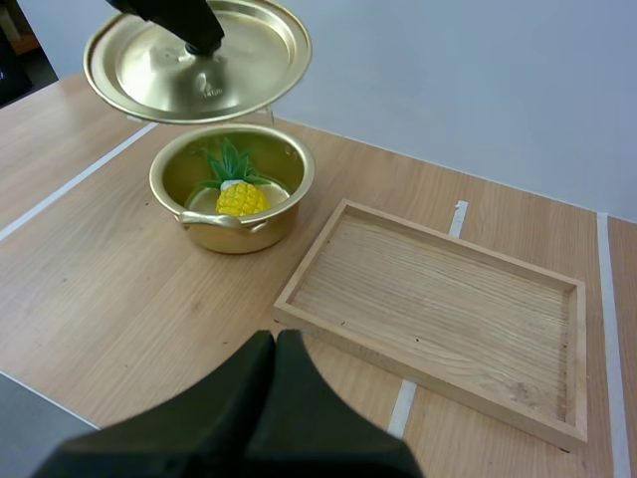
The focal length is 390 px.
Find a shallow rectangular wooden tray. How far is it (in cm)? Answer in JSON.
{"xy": [438, 289], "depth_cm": 38.0}
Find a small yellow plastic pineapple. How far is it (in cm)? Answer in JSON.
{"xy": [241, 197], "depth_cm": 38.3}
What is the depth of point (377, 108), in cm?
50.9
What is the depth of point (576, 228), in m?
0.458
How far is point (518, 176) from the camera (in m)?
0.492
